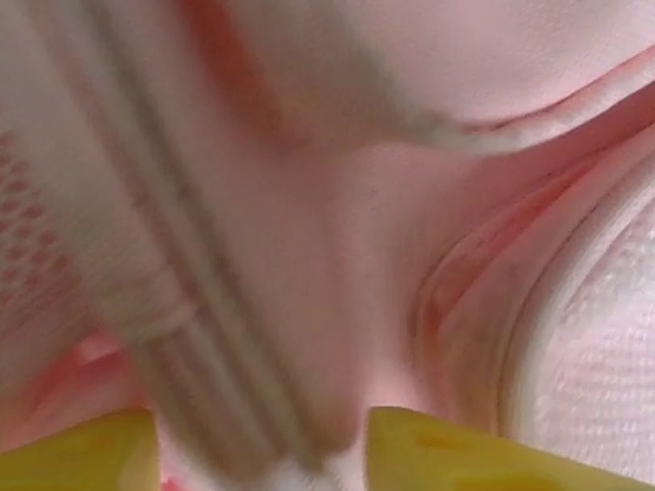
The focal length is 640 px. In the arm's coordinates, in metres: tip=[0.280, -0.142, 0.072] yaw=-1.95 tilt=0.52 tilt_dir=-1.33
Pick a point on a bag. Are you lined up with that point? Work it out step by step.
Bag: at (257, 126)
Where the gripper would land: (260, 432)
Gap right in the image ≈ 0.001 m
Gap up in the image ≈ 0.046 m
Image right, in the arm's axes = (cos(yaw), sin(yaw)) = (cos(-1.95), sin(-1.95)) = (-0.370, -0.929)
Image up, in the arm's axes = (-sin(yaw), cos(yaw)) = (0.929, -0.370)
Move = gap right · image right + gap up · image up = 0.001 · (-0.370, -0.929) + 0.046 · (0.929, -0.370) = (0.042, -0.018) m
Target = tip + move = (0.280, -0.142) + (0.042, -0.018) = (0.322, -0.160) m
Distance to move = √(0.042² + (-0.018)²) = 0.046 m
Lined up (within 0.02 m)? 0.046 ≥ 0.02, so no
